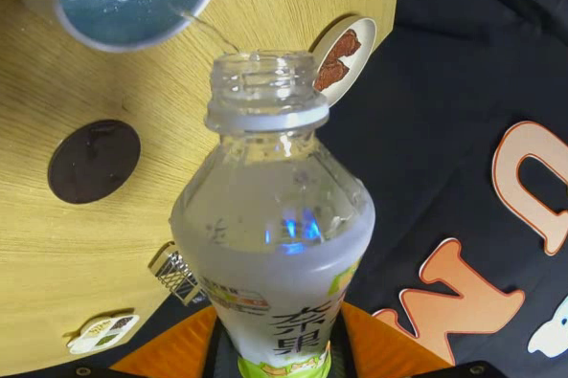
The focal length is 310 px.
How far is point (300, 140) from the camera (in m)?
0.08
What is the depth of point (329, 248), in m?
0.08
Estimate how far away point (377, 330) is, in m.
0.11
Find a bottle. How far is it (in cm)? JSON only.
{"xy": [275, 239], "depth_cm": 7.4}
